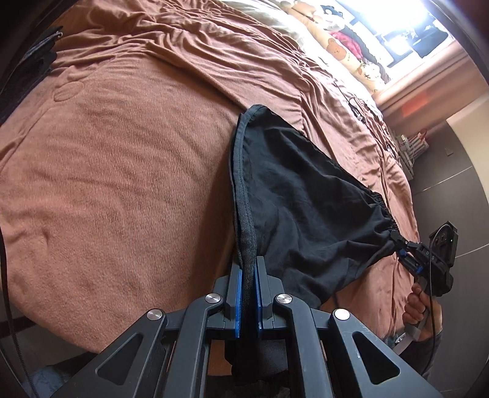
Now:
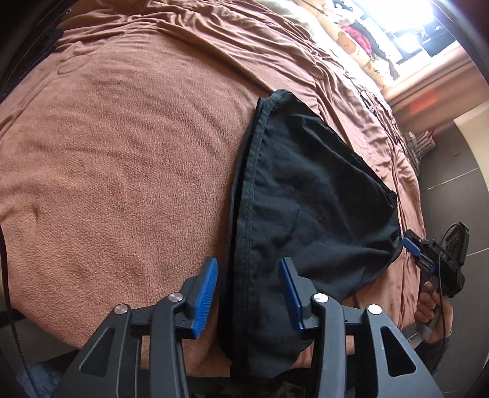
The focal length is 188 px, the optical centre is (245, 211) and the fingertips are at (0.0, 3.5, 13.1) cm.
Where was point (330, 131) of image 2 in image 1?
[305, 140]
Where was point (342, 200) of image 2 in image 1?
[320, 205]
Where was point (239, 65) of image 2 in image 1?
[222, 88]
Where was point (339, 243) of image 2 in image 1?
[321, 245]
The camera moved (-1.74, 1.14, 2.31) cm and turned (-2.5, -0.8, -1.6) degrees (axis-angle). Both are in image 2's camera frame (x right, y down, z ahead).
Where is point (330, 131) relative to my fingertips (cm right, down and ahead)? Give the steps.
In image 1: (305, 140)
Lens distortion: too large to triangulate
Estimated depth: about 22.4 cm
Right of the camera: about 11.8 cm
Down from the camera: about -11.0 cm
From the fingertips = (right, down, depth) - fingertips = (11.8, -11.0, 22.4) - (0.0, 3.5, 13.1) = (11.8, -14.5, 9.3) cm
Between the fingers? no
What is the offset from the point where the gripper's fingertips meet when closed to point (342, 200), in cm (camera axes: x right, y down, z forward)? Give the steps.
In image 1: (320, 205)
Lens distortion: too large to triangulate
Estimated depth: about 19.8 cm
Right of the camera: about 11.2 cm
Down from the camera: about -1.4 cm
From the fingertips = (right, down, depth) - fingertips = (11.2, -1.4, 19.8) - (0.0, 3.5, 13.1) = (11.2, -4.9, 6.7) cm
Between the fingers? no
